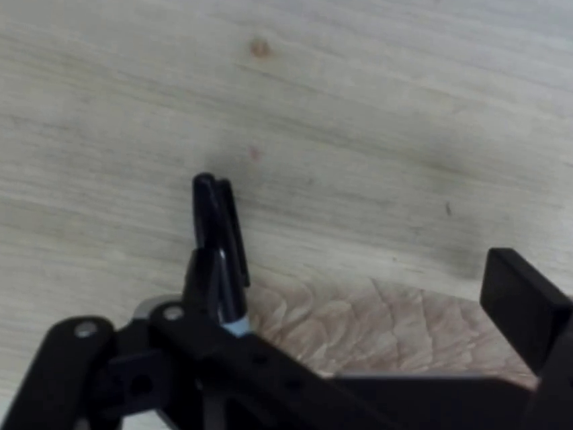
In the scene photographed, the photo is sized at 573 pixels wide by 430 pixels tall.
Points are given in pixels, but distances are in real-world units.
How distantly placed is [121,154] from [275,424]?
4.21 inches

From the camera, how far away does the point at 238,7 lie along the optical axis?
0.142 meters

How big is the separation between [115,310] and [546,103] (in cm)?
15.9

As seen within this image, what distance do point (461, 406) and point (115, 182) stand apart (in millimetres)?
121

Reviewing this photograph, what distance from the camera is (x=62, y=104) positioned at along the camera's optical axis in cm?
15.1

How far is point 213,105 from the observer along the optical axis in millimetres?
152

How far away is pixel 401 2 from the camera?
14.2cm

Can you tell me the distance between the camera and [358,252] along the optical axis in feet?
0.559

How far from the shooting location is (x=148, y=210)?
0.537ft

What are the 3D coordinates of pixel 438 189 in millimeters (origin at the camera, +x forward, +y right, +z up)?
(163, 49, 8)

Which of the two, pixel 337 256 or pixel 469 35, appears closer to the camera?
pixel 469 35

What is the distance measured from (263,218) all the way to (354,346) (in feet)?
0.199

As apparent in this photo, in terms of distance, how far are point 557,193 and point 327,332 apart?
3.53 inches

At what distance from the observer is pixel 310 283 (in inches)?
6.87

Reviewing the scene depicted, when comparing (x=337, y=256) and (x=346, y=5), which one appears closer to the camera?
(x=346, y=5)

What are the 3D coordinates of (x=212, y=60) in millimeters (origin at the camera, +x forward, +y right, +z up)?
(147, -22, 46)

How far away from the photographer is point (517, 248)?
171 mm

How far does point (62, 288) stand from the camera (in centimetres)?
17.4

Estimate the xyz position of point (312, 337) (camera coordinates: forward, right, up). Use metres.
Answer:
(0.183, 0.009, -0.045)

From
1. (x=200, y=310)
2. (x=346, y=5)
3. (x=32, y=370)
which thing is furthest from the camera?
(x=346, y=5)

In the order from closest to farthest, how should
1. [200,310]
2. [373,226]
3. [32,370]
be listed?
[32,370] < [200,310] < [373,226]

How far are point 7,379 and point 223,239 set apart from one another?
0.110 meters

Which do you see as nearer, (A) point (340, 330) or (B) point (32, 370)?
(B) point (32, 370)
